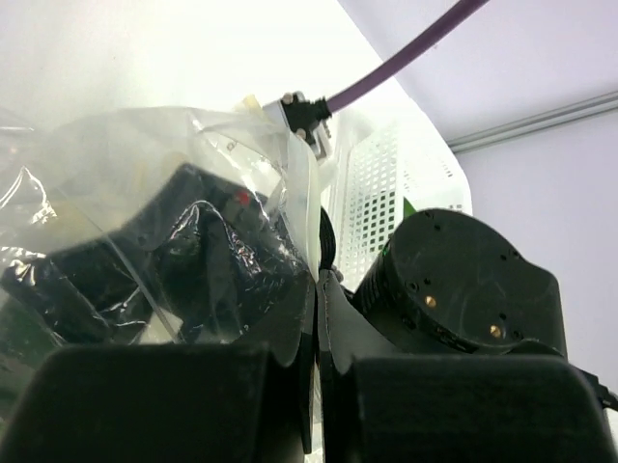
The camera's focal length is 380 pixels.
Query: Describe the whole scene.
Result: A black gripper reaches over a bright white surface, with its fingers at the edge of crinkled clear plastic that has dark items inside or beneath it. Behind it are a purple cable ending in a connector and a white basket with holes, while a rounded black piece of equipment sits to the right. Pale walls fill the background.
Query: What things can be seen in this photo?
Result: There is a clear plastic bag with something dark inside, a purple cable with a connector, a white perforated basket, a black rounded device and black gripper fingers.
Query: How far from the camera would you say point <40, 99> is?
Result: 244 millimetres.
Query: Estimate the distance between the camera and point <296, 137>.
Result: 181 millimetres.
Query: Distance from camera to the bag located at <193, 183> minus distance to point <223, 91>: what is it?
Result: -223 millimetres.
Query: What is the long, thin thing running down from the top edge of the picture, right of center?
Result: It is a purple cable.
